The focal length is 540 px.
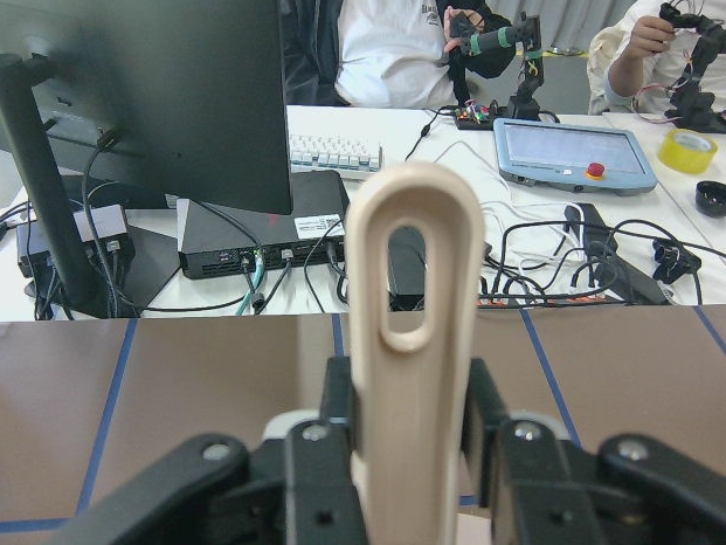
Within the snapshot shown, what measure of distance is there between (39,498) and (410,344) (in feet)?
1.66

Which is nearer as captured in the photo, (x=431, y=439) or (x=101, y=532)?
(x=101, y=532)

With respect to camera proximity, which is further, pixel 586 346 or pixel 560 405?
pixel 586 346

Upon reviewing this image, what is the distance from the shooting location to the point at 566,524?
0.268ft

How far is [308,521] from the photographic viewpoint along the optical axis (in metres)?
0.08

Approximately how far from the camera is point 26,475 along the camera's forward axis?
0.51 metres

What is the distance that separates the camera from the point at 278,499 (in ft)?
0.35

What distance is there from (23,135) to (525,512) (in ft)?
2.54

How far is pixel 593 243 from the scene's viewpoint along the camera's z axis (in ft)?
3.58

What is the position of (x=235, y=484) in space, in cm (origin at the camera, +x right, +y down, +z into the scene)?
(-2.4, 4.0, 10.1)

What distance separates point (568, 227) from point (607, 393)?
0.57 meters

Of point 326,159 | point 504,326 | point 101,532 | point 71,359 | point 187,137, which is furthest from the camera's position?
point 326,159

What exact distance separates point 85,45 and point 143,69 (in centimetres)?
7.5

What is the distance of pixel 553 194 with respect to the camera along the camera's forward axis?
50.50 inches

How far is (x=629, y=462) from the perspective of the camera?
10.0 cm

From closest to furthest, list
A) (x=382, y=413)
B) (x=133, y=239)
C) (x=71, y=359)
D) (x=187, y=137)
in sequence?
(x=382, y=413)
(x=71, y=359)
(x=187, y=137)
(x=133, y=239)

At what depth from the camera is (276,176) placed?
690mm

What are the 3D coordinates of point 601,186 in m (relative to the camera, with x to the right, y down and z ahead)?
(0.574, -0.207, 1.299)

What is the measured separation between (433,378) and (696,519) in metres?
0.07

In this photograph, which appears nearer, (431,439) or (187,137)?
(431,439)

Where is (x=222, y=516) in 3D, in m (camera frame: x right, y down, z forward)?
(-0.026, 0.045, 0.100)

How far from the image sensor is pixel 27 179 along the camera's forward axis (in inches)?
28.24

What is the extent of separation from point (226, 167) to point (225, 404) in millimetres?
303
